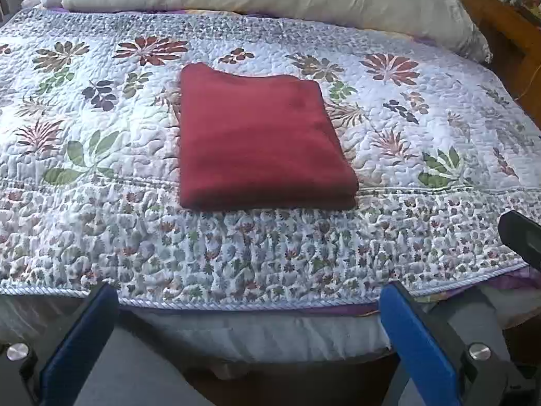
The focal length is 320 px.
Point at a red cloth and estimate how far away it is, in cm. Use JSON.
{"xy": [260, 143], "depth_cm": 42.5}
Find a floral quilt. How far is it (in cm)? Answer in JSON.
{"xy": [34, 176], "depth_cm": 40.1}
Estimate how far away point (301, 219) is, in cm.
42.0
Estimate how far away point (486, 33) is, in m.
1.648
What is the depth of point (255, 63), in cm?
67.5
